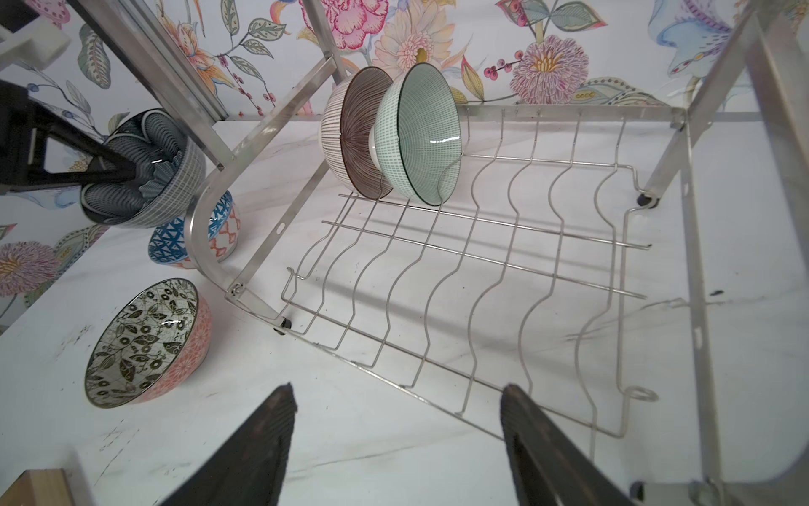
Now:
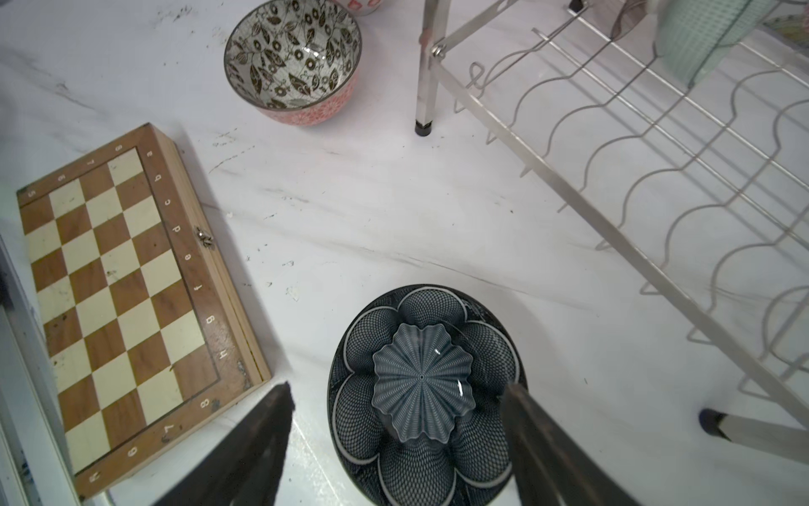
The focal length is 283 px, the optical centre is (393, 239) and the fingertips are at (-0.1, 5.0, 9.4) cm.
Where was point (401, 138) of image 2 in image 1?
[268, 346]
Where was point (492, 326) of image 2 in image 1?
out of view
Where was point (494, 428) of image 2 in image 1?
out of view
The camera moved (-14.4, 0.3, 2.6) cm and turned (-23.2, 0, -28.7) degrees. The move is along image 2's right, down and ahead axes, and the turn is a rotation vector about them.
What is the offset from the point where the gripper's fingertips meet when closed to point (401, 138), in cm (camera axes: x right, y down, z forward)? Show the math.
Same point in image 1: (268, 346)
Lens distortion: small
Corrected for the turn = (268, 346) rotated by (23.2, 0, 28.7) degrees = (264, 161)
Parallax in x = 264 - 401 = -137 px
Pixels from centre = 264 - 393 = -129 px
Depth = (focal length · move right - pixels from centre · move ahead) / parallax = (283 · (-14.4) - (-129) · 2.6) / (-137) = (-4075.2 - (-335.4)) / (-137) = -3739.8 / (-137) = 27.3 cm
Right of the camera ≈ 0.7 cm
Down from the camera ≈ -9.1 cm
From the fingertips = (right, down, depth) - fingertips = (0.7, -9.1, 27.3) - (-0.1, 5.0, 9.4) = (0.8, -14.1, 17.9) cm
Is that point where the fingertips would close? no
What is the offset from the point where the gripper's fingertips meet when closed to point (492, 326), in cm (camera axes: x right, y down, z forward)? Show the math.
Same point in image 1: out of view, so can't triangulate
Estimated depth ≈ 17.2 cm
Right of the camera ≈ 6.0 cm
Down from the camera ≈ 4.9 cm
From the fingertips = (right, down, depth) - fingertips = (6.0, 4.9, 17.2) - (-0.1, 5.0, 9.4) = (6.1, -0.1, 7.8) cm
Is that point where the fingertips would close? no
